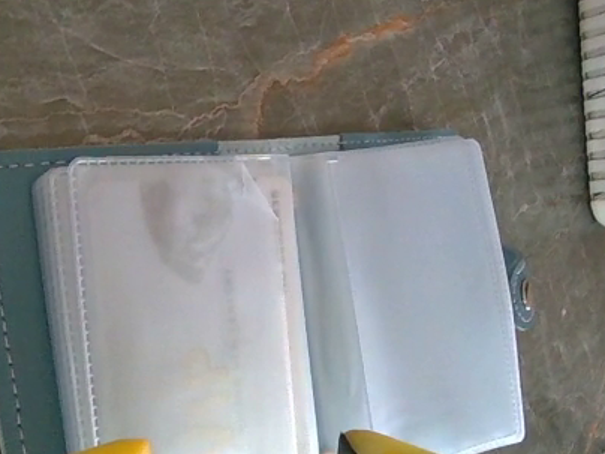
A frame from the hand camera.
camera range to the surface at [298, 221]: 14.9cm
camera range to the open teal wallet at [5, 319]: 10.1cm
camera range to the surface at [529, 298]: 25.4cm
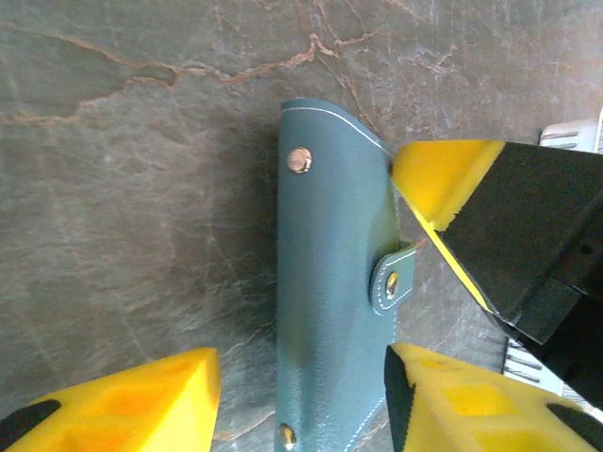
camera range to the surface at [144, 274]: 9.3cm
camera range to the surface at [423, 148]: 13.3cm
camera range to the teal snap wallet at [330, 311]: 10.5cm
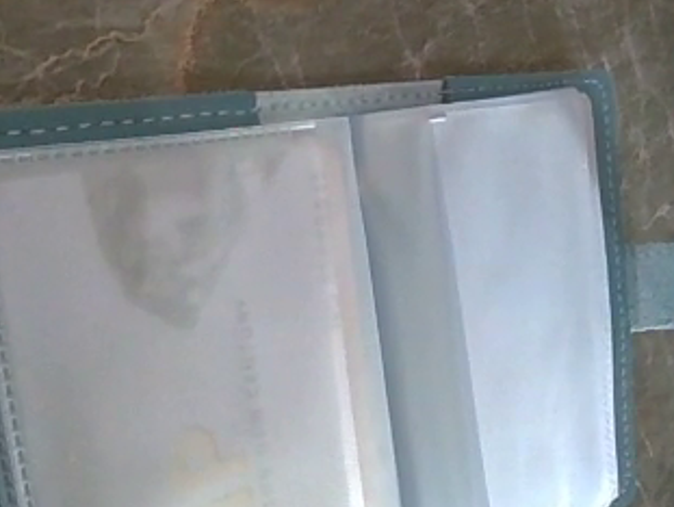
camera range to the surface at [100, 250]: 10.6cm
camera range to the surface at [443, 343]: 14.5cm
camera range to the surface at [191, 200]: 11.5cm
